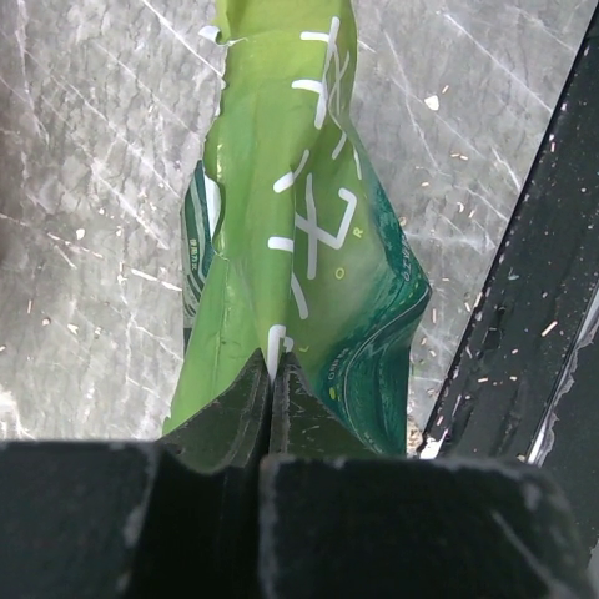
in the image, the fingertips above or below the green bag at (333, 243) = Below
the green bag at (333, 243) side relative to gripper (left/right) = Right
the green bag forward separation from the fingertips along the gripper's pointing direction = 30 mm
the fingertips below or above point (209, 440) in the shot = Above
